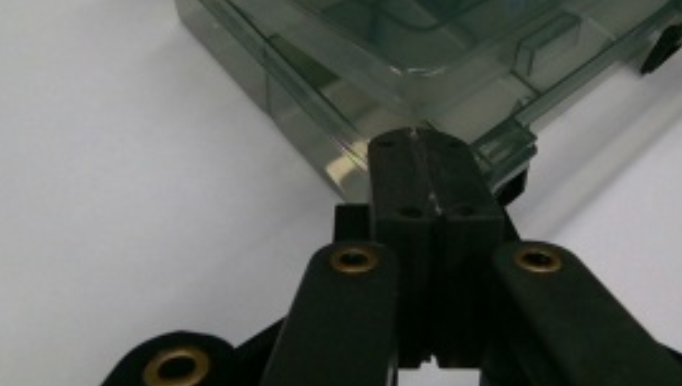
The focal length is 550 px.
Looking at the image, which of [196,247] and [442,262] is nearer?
[442,262]

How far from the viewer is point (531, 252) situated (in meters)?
0.077

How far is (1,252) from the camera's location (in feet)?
0.556

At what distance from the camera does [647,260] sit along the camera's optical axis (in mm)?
184

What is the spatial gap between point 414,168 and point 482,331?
0.030 meters

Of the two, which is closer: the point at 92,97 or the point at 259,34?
the point at 259,34

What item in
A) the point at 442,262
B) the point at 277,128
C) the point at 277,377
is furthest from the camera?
the point at 277,128

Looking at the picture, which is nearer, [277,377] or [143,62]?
[277,377]

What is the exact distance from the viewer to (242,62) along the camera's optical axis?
0.634 feet

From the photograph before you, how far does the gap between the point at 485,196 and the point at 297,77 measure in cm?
8.8

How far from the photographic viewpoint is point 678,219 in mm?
193

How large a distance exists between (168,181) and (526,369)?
14.5cm

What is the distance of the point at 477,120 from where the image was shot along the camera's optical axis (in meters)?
0.160

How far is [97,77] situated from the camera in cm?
20.5

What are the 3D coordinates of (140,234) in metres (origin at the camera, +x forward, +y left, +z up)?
(0.175, 0.062, -0.013)

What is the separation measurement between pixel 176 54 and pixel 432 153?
0.143 metres

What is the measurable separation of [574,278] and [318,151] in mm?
117

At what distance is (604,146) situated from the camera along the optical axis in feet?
0.681

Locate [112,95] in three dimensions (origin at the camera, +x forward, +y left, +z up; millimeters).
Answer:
(202, 81, 35)

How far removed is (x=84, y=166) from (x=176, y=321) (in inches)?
2.48

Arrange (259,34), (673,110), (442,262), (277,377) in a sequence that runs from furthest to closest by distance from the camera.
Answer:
(673,110) > (259,34) > (442,262) > (277,377)

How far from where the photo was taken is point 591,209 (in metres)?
0.192

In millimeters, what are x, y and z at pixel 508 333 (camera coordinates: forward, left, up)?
(72, -22, -19)
